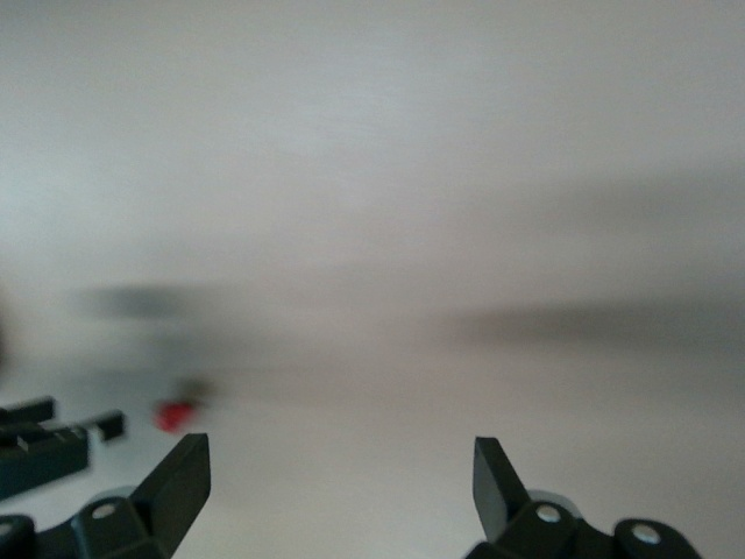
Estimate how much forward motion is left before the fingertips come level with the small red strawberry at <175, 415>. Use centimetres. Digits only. 26
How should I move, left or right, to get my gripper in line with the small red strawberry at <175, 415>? left
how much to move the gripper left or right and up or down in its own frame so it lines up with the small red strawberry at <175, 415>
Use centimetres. left by 18, then down by 10
